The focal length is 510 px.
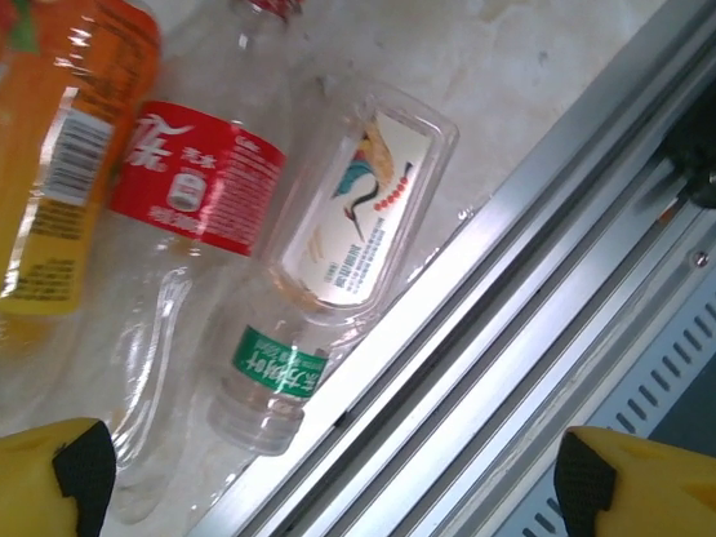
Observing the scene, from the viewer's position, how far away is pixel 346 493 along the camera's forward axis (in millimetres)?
272

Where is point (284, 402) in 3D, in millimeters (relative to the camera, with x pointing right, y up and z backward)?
(-31, -55, -210)

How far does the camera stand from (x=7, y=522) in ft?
0.208

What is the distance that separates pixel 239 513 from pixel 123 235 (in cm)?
15.3

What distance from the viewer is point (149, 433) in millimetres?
243

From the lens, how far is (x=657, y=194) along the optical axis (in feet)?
1.015

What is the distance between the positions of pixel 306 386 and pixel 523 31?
22.2 cm

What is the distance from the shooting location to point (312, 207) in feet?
0.657

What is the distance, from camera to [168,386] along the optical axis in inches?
9.60

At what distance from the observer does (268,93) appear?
0.247 metres

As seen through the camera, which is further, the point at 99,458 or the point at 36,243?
the point at 36,243

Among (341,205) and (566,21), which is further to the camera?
(566,21)

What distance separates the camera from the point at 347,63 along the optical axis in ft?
0.841

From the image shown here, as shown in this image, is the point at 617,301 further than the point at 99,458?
Yes

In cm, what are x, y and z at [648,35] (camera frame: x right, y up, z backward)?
(17.0, 13.6, -30.1)

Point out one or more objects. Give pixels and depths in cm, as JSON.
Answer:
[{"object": "white bottle", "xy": [346, 239], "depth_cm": 20.1}, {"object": "rail", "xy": [533, 284], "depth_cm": 29.3}, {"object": "orange bottle", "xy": [43, 168], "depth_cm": 17.2}, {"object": "red bottle", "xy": [191, 181], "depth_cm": 18.1}]

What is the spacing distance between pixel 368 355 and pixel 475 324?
0.209 ft

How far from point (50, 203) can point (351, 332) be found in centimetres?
12.4
